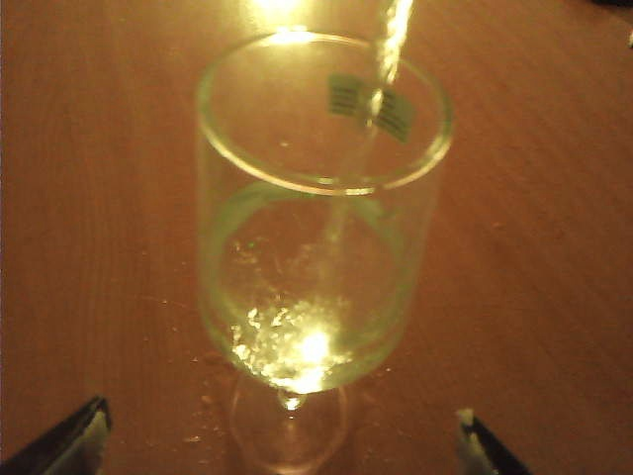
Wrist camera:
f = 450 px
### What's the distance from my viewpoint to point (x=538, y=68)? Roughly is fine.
Approximately 48 centimeters

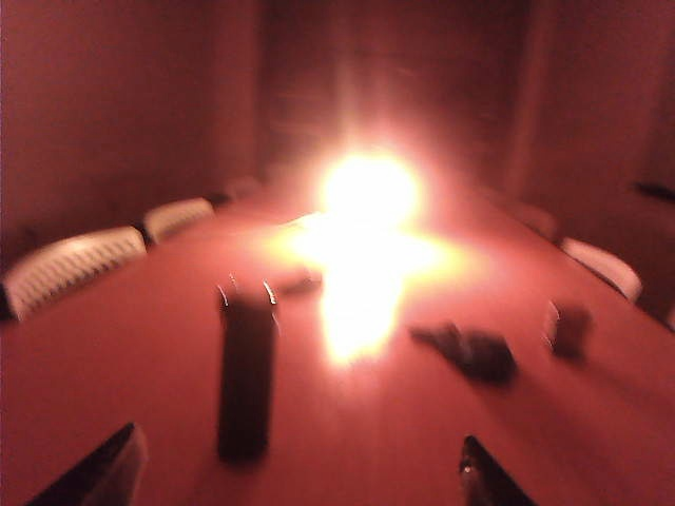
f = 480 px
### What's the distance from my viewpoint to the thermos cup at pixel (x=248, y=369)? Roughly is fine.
Approximately 57 centimeters

